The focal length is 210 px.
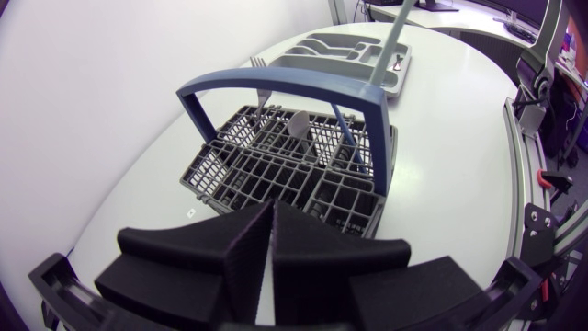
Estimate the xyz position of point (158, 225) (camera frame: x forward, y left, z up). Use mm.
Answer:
(349, 259, -155)

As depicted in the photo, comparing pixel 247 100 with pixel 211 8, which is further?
pixel 211 8

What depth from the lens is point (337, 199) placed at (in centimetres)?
16.8

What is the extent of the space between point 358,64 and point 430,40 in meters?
0.417

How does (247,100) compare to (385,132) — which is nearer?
(385,132)

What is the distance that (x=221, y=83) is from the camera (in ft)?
0.498

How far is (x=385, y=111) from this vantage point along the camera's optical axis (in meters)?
0.106

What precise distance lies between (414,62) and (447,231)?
1.558 feet

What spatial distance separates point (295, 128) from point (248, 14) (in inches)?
30.22

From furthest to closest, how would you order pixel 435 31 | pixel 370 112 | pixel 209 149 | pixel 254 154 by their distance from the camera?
1. pixel 435 31
2. pixel 209 149
3. pixel 254 154
4. pixel 370 112

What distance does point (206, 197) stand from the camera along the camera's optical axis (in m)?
0.202

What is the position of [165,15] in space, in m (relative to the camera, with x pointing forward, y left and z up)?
(0.486, 0.387, 0.436)

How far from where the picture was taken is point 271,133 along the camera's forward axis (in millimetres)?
237

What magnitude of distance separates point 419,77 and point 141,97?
0.792 m

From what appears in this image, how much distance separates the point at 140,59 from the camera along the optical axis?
47.9 centimetres

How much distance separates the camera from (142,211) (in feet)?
1.280

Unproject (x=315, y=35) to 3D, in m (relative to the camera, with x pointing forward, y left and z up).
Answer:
(0.652, -0.107, 0.405)

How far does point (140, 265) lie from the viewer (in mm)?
35

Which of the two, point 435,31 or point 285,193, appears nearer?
point 285,193

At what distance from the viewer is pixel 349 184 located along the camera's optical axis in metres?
0.168

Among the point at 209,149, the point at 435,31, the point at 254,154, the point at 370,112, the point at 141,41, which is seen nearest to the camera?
the point at 370,112

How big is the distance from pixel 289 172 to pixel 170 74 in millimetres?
605

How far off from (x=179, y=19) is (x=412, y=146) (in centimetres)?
74.6
